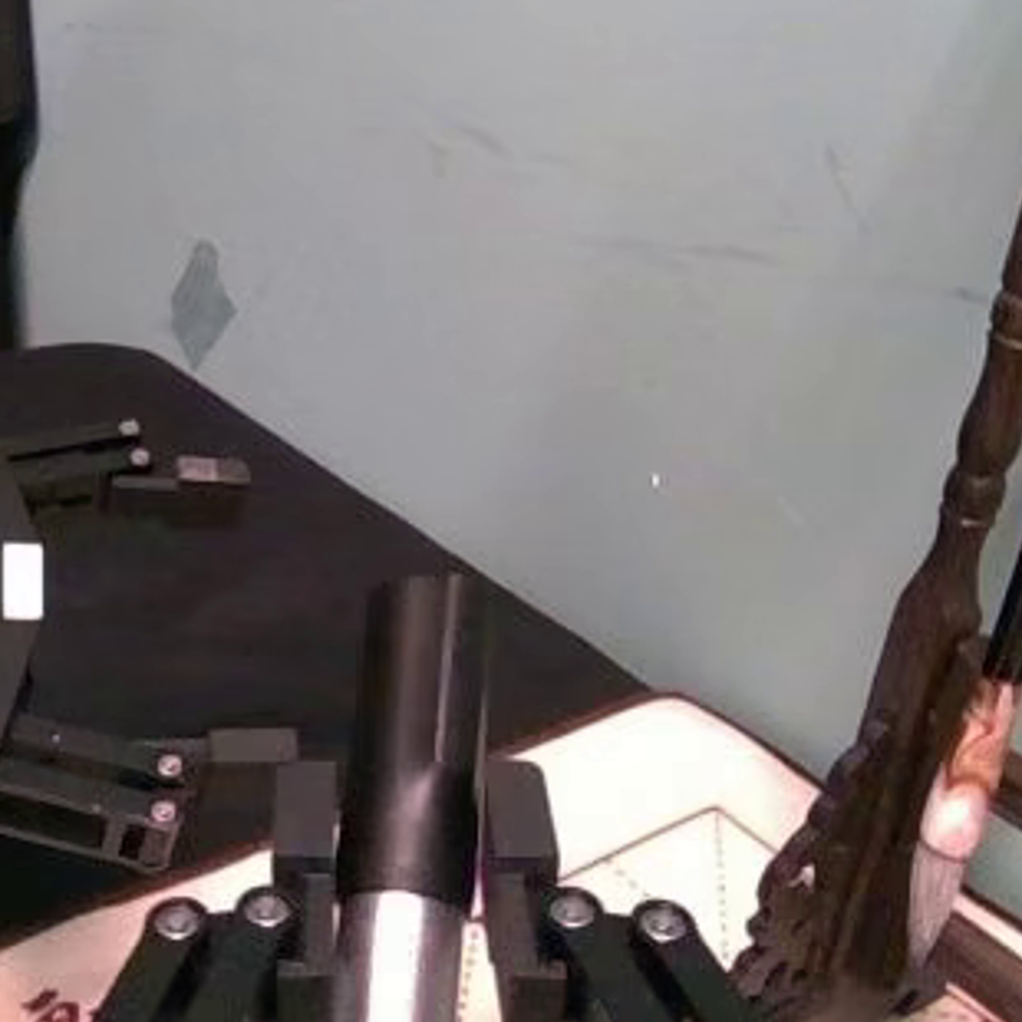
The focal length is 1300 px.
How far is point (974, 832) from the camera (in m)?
0.27
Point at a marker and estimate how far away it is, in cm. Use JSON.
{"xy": [413, 740], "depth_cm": 16.4}
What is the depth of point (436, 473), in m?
0.60
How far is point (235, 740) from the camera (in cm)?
26.6
